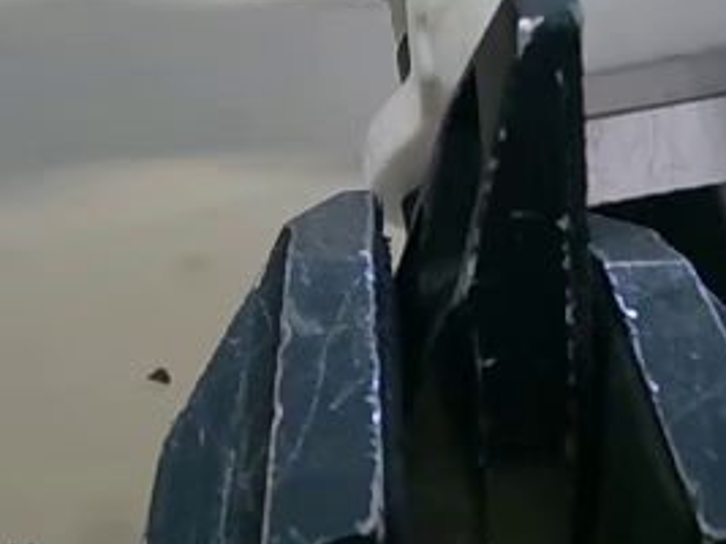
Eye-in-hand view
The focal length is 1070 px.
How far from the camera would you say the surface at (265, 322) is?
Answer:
74 millimetres
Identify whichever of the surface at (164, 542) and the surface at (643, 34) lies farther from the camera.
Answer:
the surface at (643, 34)
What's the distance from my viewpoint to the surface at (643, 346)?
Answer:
71 millimetres
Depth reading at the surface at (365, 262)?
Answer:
79 millimetres
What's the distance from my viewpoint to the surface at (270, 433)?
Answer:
66 millimetres
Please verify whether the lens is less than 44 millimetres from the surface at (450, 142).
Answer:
no
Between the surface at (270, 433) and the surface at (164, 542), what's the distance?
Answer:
8 millimetres
